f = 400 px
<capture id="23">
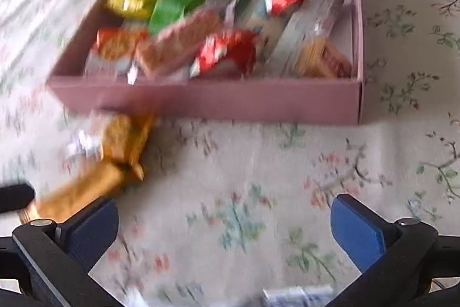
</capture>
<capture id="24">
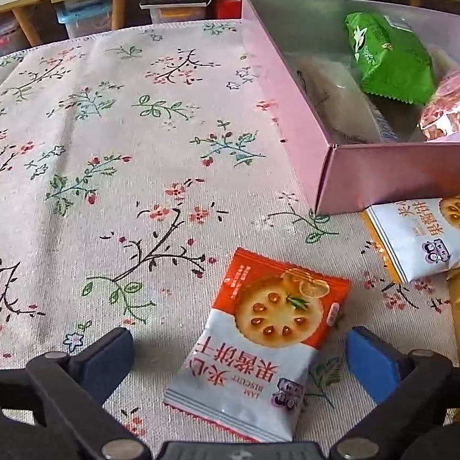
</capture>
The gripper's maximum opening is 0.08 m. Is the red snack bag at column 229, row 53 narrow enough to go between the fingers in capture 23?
yes
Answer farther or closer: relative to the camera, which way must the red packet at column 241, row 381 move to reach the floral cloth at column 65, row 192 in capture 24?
farther
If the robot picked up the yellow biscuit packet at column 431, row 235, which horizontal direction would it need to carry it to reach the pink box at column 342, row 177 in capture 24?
left
